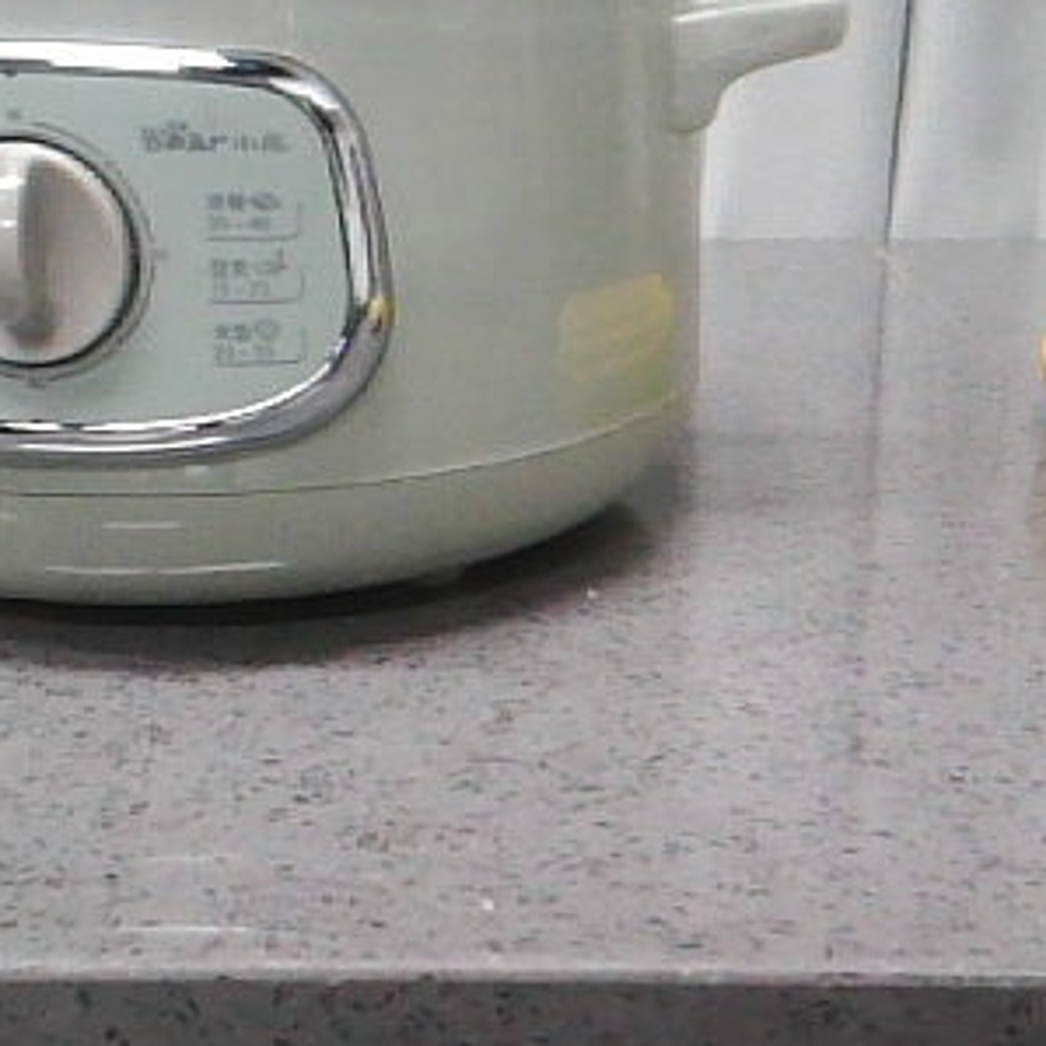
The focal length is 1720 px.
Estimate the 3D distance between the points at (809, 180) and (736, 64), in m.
0.468
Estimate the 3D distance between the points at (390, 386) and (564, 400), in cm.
4.2
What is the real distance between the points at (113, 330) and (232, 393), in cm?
2.4
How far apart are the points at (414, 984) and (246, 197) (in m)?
0.148
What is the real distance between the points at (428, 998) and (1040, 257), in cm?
70.6
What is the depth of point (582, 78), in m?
0.344
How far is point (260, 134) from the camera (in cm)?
30.6
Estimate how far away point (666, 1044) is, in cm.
25.6
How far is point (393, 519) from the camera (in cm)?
34.6
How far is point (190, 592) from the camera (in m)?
0.346
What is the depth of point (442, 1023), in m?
0.255
